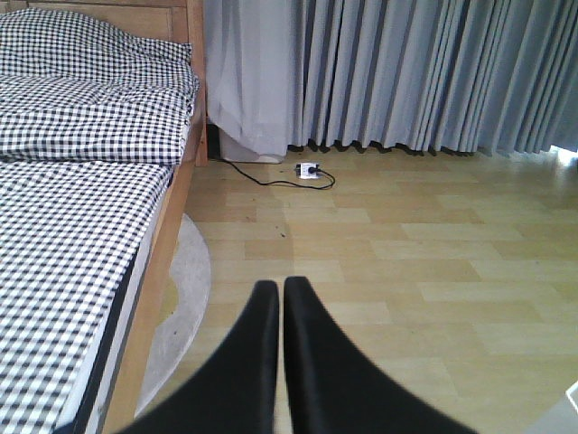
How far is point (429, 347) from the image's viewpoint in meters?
1.336

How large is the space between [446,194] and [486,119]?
628 millimetres

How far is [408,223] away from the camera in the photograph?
1.923 metres

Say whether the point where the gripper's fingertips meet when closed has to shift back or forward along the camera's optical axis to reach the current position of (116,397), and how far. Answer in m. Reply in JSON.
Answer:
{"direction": "forward", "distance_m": 0.597}

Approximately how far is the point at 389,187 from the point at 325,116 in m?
0.532

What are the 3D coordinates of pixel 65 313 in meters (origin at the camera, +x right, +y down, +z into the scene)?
(-0.332, 0.174, 0.708)

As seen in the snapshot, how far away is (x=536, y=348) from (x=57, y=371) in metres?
1.310

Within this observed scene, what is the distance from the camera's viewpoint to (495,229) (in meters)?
1.925

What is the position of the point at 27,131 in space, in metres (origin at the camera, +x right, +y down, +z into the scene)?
(-0.630, -0.173, 1.141)

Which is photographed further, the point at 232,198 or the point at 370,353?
the point at 232,198

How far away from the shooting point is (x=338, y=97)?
92.54 inches

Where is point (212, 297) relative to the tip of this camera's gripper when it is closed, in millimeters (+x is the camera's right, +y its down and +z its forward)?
(-216, 282, 1336)

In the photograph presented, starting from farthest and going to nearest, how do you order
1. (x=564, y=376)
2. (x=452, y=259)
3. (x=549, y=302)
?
(x=452, y=259)
(x=549, y=302)
(x=564, y=376)

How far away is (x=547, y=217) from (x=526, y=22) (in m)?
0.963

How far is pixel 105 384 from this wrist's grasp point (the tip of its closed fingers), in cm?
64.5

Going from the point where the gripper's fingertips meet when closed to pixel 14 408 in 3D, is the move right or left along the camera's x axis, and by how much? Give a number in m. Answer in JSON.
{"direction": "left", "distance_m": 0.329}

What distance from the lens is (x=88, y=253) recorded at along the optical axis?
0.838m

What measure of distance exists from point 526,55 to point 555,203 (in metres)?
0.765

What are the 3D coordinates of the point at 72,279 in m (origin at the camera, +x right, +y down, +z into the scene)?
(-0.352, 0.134, 0.775)

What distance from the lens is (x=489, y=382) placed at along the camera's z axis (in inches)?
49.12

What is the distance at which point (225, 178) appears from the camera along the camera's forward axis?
218.1 centimetres

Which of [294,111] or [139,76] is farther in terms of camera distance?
[294,111]

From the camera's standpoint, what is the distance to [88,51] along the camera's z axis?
1737 millimetres

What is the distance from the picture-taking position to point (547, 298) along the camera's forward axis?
156.0cm

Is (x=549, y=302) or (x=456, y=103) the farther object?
(x=456, y=103)

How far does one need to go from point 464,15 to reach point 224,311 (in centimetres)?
182.2

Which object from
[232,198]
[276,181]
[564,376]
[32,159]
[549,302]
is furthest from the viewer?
[276,181]
